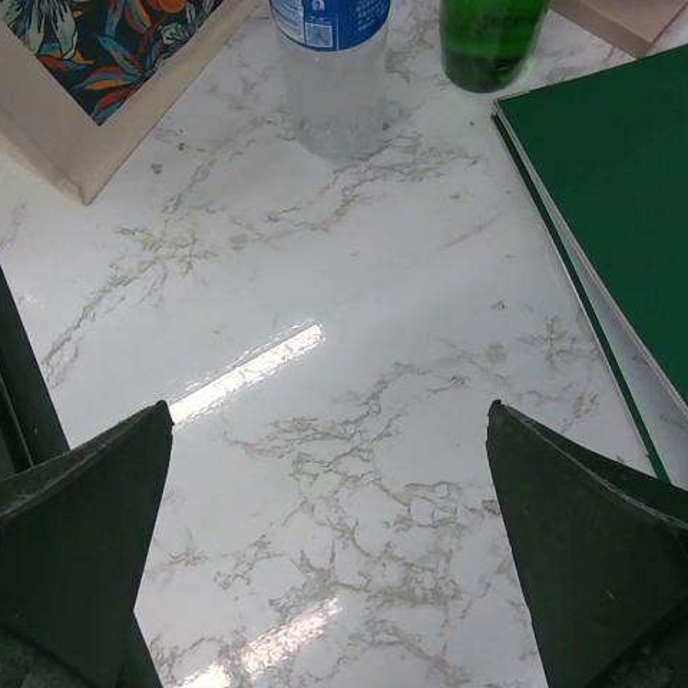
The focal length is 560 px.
**Is the statement 'the green binder is to the right of the gripper, as the camera sees it' false or true?**
true

**If you widened the canvas to add room next to the green binder on the side away from the green bottle at pixel column 488, row 35, which edge would you extend, right or left?**
right

**Which of the image's two halves, left or right, should you print if you want the part of the canvas bag at pixel column 68, row 92 in the print?**
left

**Viewed upside down, would the green bottle at pixel column 488, row 35 look higher in the photo than the green binder?**
no

**Before grasping, the arm should get the canvas bag at pixel column 68, row 92 into the image centre. Should the camera yaw right or left?**
left

**Suppose someone pokes the green bottle at pixel column 488, row 35 so it slides left in the picture; does it go toward the centre or away from the centre of the frame?**
toward the centre

